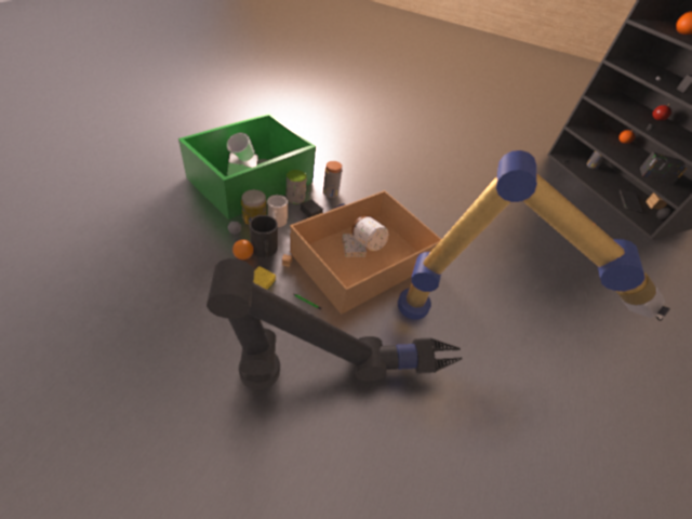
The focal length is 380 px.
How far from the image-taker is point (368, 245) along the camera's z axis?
1253 millimetres

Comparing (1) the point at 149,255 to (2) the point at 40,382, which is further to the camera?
(1) the point at 149,255

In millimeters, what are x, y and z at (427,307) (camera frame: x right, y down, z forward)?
(249, 147, 1170)

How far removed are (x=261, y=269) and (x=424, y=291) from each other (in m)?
0.503

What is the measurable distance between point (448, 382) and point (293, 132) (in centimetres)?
107.4

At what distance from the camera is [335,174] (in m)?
1.447

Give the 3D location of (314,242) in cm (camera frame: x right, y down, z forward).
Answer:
(-11.2, -5.9, 134.4)

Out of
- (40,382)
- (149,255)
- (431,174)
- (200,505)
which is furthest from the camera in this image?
(431,174)

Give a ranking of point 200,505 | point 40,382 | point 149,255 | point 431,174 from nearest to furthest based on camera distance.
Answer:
1. point 200,505
2. point 40,382
3. point 149,255
4. point 431,174

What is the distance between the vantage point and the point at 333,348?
88.5cm

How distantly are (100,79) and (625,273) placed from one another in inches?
92.81

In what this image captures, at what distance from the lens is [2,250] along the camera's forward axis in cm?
115.6

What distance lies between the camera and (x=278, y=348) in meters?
1.051

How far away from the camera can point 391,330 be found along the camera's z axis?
1.139 m

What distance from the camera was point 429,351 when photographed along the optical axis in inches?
38.62

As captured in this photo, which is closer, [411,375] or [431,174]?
[411,375]

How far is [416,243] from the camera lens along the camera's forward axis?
4.489 feet

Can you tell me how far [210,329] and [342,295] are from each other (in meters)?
0.378

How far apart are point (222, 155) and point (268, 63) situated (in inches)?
44.78

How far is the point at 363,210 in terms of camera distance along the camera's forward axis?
140.4cm

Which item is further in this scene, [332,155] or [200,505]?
[332,155]

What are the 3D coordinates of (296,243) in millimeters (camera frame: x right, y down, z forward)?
(-157, -50, 1228)

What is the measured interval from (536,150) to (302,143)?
1.296 meters
